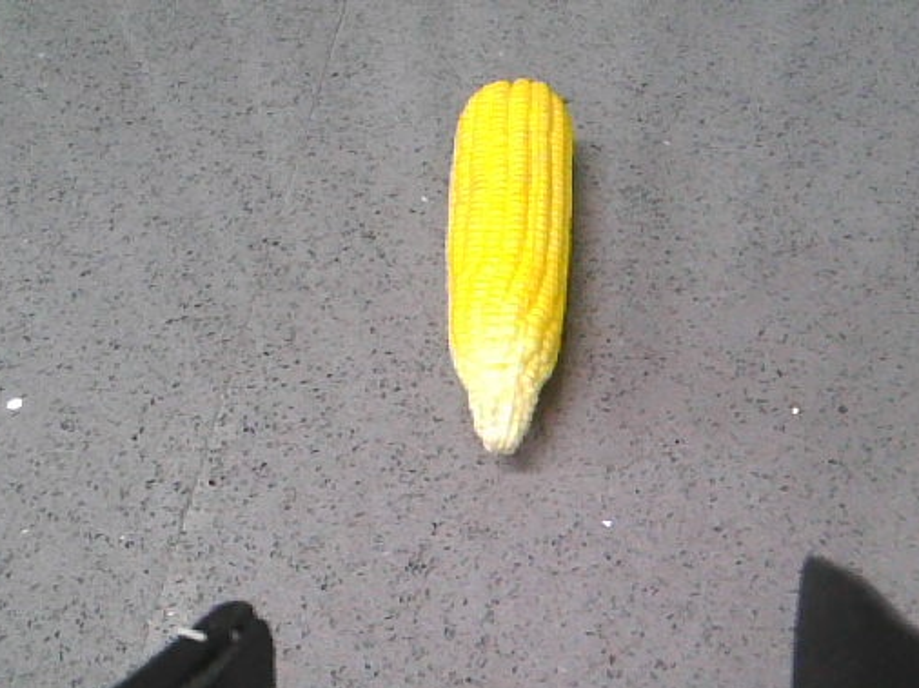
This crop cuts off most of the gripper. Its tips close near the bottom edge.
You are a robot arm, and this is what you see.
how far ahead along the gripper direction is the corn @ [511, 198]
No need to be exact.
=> 10in.
